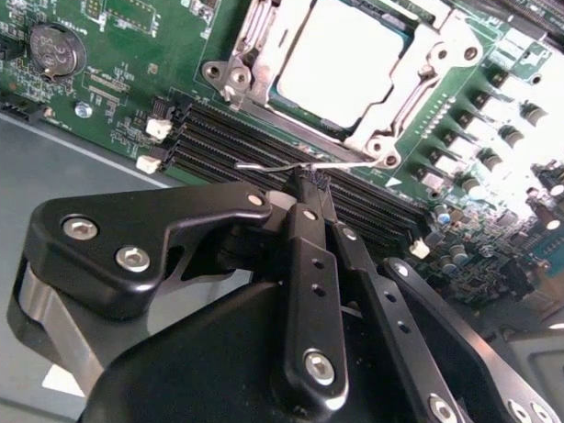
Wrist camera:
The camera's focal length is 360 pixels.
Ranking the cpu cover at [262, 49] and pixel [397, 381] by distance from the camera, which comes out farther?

The farther one is the cpu cover at [262, 49].

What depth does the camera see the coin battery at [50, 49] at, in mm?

I'd say 157 mm.

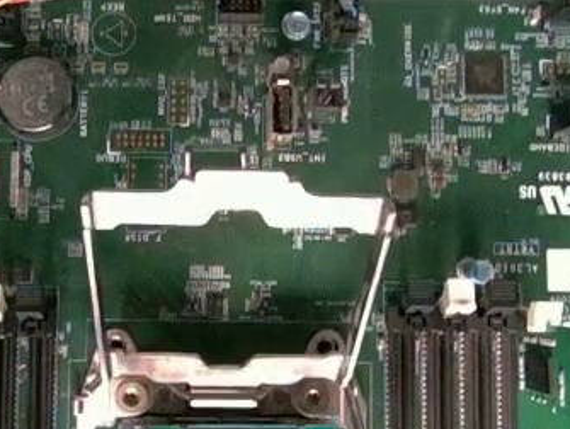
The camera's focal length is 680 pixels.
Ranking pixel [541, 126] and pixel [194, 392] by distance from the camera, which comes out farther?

The farther one is pixel [541, 126].

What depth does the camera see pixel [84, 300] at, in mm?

I'd say 173 mm.

